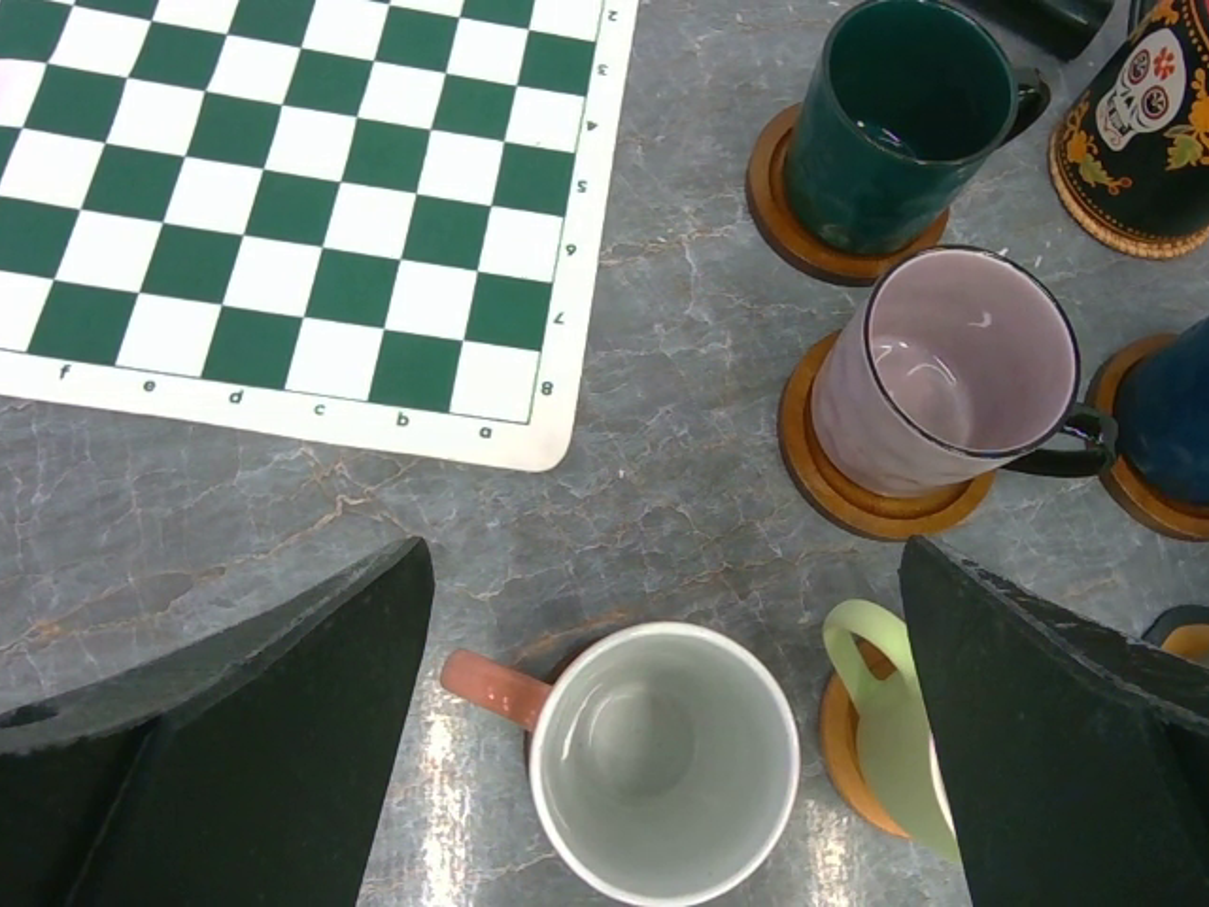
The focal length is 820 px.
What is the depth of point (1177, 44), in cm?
36.5
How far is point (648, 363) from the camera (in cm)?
39.6
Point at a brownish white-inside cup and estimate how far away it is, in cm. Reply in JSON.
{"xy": [665, 756], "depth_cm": 33.7}
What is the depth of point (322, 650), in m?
0.102
